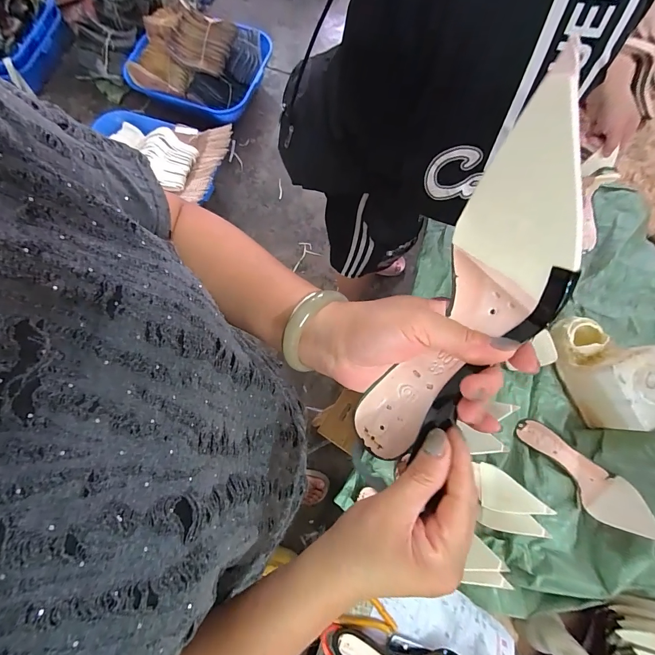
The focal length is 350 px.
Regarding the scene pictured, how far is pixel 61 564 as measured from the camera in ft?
0.438

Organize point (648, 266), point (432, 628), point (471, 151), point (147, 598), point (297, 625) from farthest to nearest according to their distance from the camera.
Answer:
point (648, 266) → point (432, 628) → point (471, 151) → point (297, 625) → point (147, 598)

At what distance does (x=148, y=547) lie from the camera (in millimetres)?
158

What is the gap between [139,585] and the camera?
0.487 ft

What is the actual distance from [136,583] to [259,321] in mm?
185

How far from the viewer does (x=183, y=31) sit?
4.983ft

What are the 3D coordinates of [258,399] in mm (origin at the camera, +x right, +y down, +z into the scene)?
(-59, 61, 290)

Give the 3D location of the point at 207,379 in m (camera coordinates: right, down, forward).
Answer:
(-0.077, 0.033, 0.218)

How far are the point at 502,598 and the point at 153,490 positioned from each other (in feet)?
2.021

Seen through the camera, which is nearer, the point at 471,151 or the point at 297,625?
the point at 297,625

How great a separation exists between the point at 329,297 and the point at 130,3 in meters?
2.273

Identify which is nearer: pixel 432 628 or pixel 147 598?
pixel 147 598

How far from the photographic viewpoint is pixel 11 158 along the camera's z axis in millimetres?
152

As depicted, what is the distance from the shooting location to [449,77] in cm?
46.8

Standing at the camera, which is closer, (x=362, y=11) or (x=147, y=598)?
(x=147, y=598)

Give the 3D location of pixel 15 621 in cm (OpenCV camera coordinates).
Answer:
(-11.4, 10.7, 11.8)

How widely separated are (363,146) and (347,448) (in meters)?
0.683

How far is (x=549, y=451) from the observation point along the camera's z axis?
628 mm

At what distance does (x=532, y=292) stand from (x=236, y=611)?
11.86 inches

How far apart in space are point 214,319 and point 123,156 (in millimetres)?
172

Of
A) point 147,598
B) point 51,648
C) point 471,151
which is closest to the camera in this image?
point 51,648

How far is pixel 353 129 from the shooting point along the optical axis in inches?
22.83

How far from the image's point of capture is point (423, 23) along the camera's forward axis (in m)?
0.423
